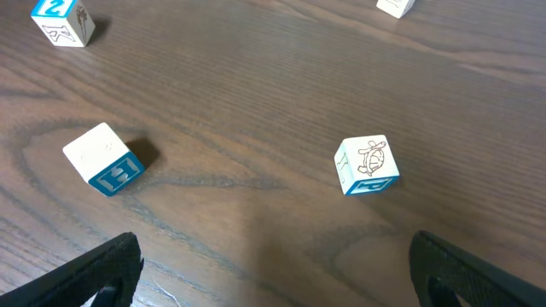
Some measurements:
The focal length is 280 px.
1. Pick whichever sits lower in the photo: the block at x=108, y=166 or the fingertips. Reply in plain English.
The fingertips are lower in the photo.
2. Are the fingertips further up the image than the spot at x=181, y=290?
Yes.
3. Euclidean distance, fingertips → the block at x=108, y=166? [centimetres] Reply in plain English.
The separation between the fingertips and the block at x=108, y=166 measures 12.4 cm.
